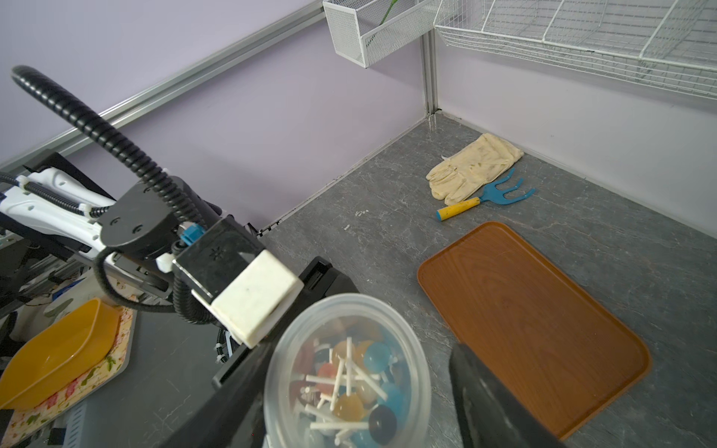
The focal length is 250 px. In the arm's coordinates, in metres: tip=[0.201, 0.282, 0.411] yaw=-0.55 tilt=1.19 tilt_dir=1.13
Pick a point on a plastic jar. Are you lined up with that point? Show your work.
Plastic jar: at (354, 316)
Spot straight below the gripper: (429, 430)
Gap right in the picture ≈ -0.002 m
Gap up in the picture ≈ 0.015 m
Picture right, in the arm's axes = (cos(yaw), sin(yaw)) = (cos(-0.55), sin(-0.55)) = (0.853, -0.523)
Picture up, in the arm's axes = (-sin(yaw), cos(yaw)) = (0.523, 0.853)
Move = gap right · picture right + gap up · picture up = -0.002 · (0.853, -0.523) + 0.015 · (0.523, 0.853) = (0.006, 0.014) m
Goal = tip + move = (0.201, 0.282) + (0.006, 0.014) = (0.207, 0.296) m
Distance to move = √(0.006² + 0.014²) = 0.015 m
Lined up (within 0.02 m)? 0.015 < 0.02, so yes
